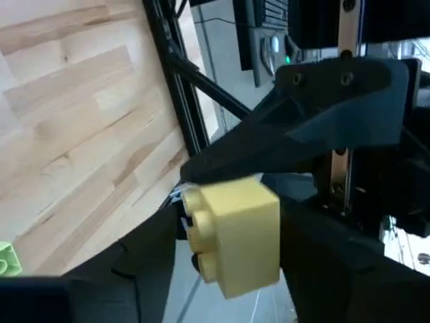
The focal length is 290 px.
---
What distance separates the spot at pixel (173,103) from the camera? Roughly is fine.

I'd say 57 centimeters.

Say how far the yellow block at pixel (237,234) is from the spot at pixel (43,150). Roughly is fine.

roughly 31 centimeters

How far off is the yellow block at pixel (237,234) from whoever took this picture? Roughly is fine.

8 centimeters or so.

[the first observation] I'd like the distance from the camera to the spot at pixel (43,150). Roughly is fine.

Depth: 32 centimeters.

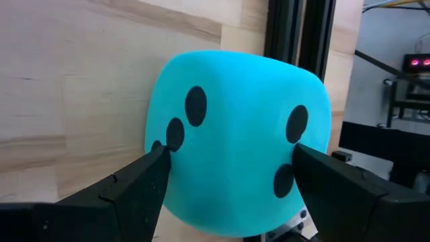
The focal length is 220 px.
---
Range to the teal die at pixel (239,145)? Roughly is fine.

That's 8 centimeters.

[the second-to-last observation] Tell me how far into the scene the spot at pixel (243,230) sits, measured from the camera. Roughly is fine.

It's roughly 8 centimeters from the lens.

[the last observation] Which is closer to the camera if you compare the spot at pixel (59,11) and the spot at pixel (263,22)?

The spot at pixel (59,11) sits closer.

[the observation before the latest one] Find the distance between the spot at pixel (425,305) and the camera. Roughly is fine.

I'd estimate 5 centimeters.

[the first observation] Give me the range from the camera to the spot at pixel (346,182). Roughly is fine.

14 centimeters or so.

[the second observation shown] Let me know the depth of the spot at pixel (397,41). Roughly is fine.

Roughly 206 centimeters.

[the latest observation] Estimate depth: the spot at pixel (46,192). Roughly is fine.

11 centimeters from the camera.

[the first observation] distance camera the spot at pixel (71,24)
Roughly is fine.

About 35 centimeters.

